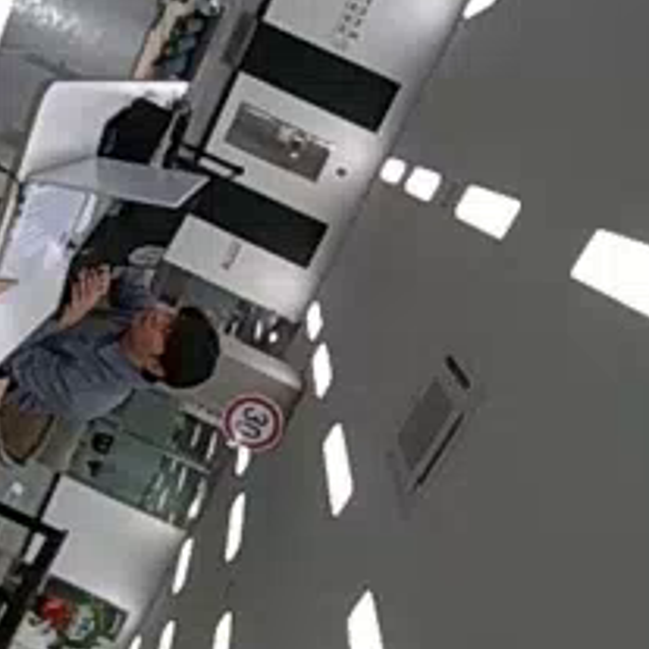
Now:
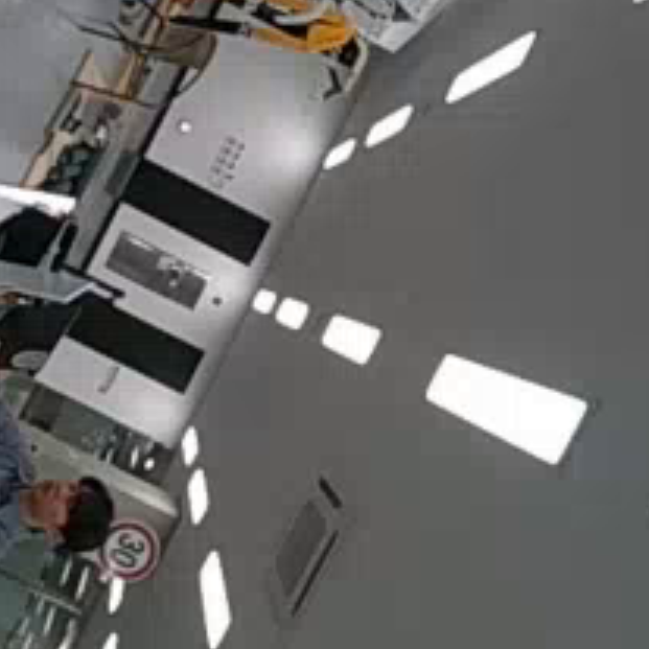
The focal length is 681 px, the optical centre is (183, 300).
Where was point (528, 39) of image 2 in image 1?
out of view
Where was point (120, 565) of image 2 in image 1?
[246, 436]
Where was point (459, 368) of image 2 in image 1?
[612, 244]
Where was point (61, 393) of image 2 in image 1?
[186, 270]
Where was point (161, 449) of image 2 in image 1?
[285, 323]
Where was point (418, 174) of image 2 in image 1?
[577, 18]
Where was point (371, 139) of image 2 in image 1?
out of view
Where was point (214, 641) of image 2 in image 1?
[337, 507]
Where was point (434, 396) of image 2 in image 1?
[581, 273]
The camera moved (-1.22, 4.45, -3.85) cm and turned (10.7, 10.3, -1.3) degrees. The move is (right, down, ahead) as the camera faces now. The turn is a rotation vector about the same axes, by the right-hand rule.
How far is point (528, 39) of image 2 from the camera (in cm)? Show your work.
In image 1: out of view, so can't triangulate
Depth by eye ≈ 459.0 cm
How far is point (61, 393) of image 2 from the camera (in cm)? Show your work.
In image 1: (186, 270)
Lens distortion: small
Without the rotation = (186, 270) rotated by (-10.7, -10.3, 1.3) degrees = (61, 397)
Disparity in y = 397 - 393 = 4 px, too small to triangulate
Depth by eye ≈ 963.9 cm
